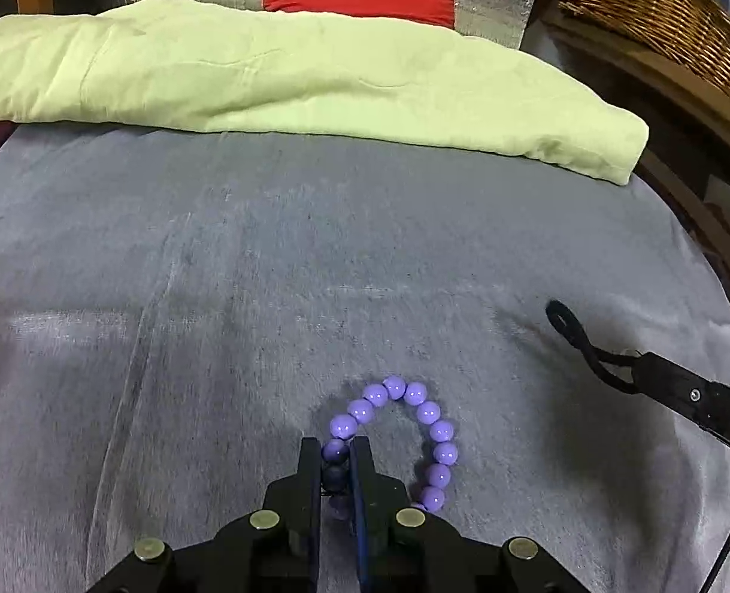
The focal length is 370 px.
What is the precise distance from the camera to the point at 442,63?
344mm

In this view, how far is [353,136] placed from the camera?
1.020ft

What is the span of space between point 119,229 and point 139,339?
93 millimetres

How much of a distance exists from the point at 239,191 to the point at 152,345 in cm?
12.5

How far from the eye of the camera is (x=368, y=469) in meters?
0.095

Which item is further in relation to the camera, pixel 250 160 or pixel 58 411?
pixel 250 160

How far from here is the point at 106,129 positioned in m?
0.278

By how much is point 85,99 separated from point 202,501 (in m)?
0.339

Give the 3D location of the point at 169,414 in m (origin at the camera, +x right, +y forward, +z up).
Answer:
(-0.080, 0.129, -0.046)

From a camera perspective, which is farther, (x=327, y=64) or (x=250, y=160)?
(x=327, y=64)

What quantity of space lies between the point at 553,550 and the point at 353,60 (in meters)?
0.380

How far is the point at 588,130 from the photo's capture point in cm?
33.5

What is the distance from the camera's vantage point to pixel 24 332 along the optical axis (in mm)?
136

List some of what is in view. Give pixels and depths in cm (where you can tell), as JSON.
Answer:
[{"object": "purple bead bracelet", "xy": [412, 421]}, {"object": "wicker basket", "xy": [652, 8]}, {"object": "grey blanket", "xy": [210, 301], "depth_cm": 16.9}, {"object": "light green quilt", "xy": [269, 79], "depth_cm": 27.2}, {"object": "black cord bracelet", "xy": [572, 332]}]

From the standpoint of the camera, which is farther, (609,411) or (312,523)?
(609,411)

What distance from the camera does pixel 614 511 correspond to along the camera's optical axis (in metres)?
0.124

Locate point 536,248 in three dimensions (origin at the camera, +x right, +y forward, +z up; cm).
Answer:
(12.2, 24.3, 3.8)

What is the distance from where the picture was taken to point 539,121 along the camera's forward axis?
32.9 centimetres
